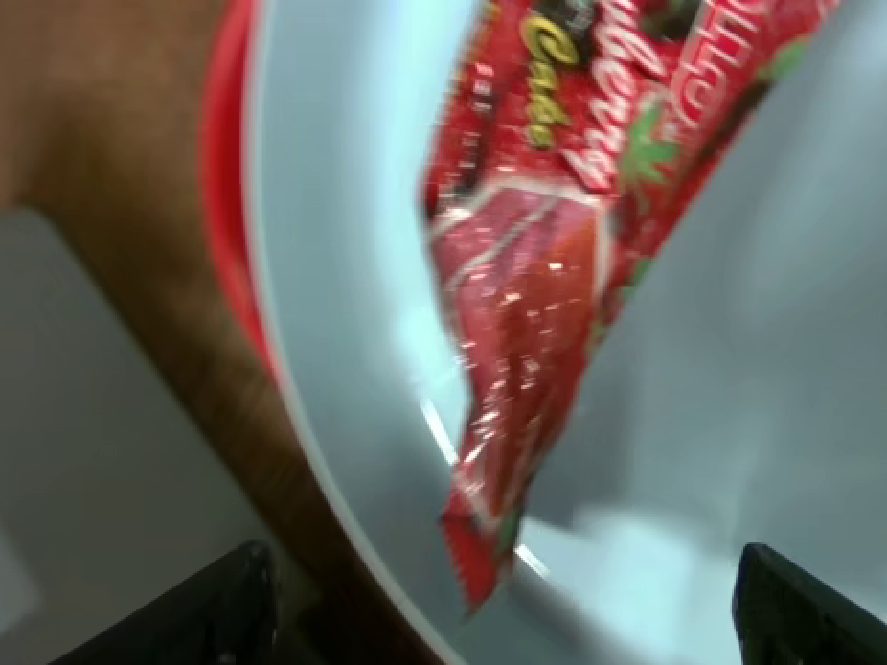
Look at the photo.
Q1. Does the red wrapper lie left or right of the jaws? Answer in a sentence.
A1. Aligning the TCP with the red wrapper requires a shift to the right.

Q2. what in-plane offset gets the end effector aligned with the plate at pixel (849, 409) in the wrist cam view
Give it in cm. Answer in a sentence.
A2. The in-plane displacement between the gripper axis and the plate at pixel (849, 409) amounts to 5.4 cm to the right and 2.1 cm up.

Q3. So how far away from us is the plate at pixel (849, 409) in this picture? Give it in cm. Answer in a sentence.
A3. In this image, the depth of the plate at pixel (849, 409) is roughly 9.8 cm.

